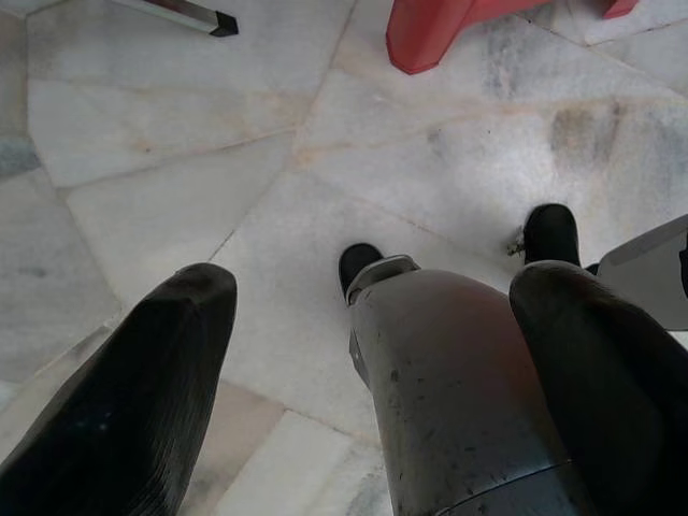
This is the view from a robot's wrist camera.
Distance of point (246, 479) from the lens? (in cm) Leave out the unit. 63.3
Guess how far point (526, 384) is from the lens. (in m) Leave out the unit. 0.094
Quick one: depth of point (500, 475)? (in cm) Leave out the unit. 8.2
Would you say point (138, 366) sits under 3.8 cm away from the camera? no
